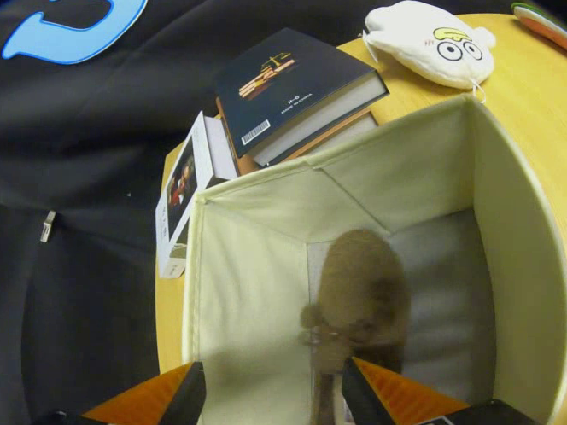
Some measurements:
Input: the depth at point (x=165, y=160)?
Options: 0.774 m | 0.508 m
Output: 0.774 m
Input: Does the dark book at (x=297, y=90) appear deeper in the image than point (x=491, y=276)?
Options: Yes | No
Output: Yes
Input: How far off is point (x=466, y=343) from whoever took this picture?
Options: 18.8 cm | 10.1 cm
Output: 18.8 cm
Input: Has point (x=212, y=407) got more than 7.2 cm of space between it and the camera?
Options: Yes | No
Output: Yes
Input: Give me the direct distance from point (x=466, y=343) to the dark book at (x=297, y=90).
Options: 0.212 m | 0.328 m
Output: 0.328 m
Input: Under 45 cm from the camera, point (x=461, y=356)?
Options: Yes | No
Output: Yes
